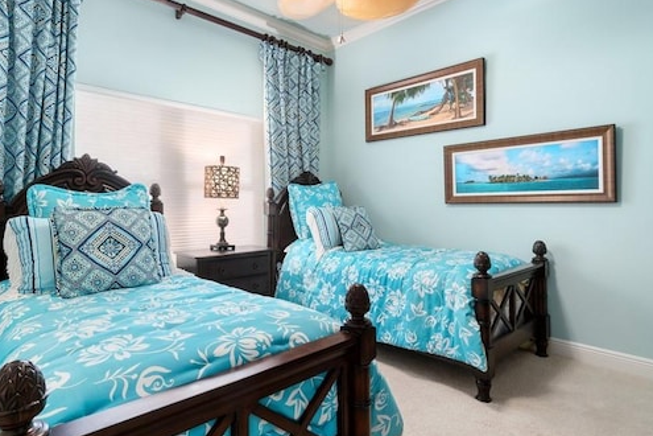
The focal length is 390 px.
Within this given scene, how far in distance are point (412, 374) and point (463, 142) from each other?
1987mm

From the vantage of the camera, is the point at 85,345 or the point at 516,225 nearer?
the point at 85,345

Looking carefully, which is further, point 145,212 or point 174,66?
point 174,66

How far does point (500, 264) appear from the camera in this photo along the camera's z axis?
2714 mm

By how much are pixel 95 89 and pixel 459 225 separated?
10.2ft

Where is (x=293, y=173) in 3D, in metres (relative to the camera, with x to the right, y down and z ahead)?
(-0.35, -0.46, 4.04)

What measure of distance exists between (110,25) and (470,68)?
2.90m

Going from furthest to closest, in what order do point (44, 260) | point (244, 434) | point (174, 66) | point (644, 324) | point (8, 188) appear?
point (174, 66), point (644, 324), point (8, 188), point (44, 260), point (244, 434)

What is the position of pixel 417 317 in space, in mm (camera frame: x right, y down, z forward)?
(574, 638, 2568)

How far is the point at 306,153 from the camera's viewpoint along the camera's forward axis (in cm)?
419

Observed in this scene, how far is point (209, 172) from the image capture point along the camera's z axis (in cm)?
322

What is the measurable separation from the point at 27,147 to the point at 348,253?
92.2 inches

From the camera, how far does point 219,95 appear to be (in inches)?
139

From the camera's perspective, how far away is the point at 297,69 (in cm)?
409

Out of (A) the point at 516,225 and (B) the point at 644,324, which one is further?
(A) the point at 516,225

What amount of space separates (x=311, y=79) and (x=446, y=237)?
2170 mm

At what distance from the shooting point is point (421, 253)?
315cm

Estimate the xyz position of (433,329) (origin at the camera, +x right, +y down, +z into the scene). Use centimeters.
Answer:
(66, 70, 252)

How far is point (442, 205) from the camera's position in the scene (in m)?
3.64

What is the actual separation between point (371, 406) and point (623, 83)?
8.96 ft

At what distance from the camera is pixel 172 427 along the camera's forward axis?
889 millimetres

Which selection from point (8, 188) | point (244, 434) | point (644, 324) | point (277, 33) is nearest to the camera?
point (244, 434)

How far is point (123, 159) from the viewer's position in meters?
2.93
